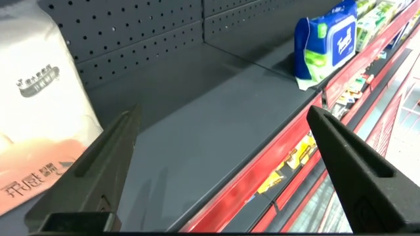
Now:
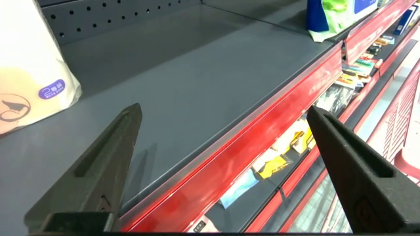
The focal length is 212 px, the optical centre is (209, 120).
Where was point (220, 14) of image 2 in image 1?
[220, 55]
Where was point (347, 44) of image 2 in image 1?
[327, 91]
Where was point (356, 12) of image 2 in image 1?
[333, 64]
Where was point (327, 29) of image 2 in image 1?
[310, 78]
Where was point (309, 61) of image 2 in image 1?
[293, 110]
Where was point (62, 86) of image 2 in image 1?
hidden
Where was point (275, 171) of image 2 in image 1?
[270, 186]
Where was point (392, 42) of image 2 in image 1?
[384, 56]
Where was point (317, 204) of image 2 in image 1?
[312, 211]
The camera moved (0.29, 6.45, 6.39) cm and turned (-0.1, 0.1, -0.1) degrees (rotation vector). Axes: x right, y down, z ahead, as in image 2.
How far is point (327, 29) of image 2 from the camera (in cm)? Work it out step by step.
Same point in image 1: (310, 78)
Lens distortion: small
Without the rotation = (310, 78) rotated by (0.1, -0.1, 0.1) degrees = (310, 78)
Disparity in y = 78 - 29 = 49 px
Pixels from centre = 78 - 120 = -42 px
Depth = (focal length * move down - pixels from centre * move ahead) / disparity = (212 * 6.45 - (-42) * 6.39) / 49 = (1367.4 - (-268.38)) / 49 = 1635.78 / 49 = 33.4 cm
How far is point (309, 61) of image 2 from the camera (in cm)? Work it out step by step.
Same point in image 1: (293, 110)
Lens distortion: small
Without the rotation = (293, 110) rotated by (0.1, -0.1, 0.1) degrees = (293, 110)
Disparity in y = 110 - 61 = 49 px
Pixels from centre = 110 - 120 = -10 px
Depth = (focal length * move down - pixels from centre * move ahead) / disparity = (212 * 6.45 - (-10) * 6.39) / 49 = (1367.4 - (-63.9)) / 49 = 1431.3 / 49 = 29.2 cm
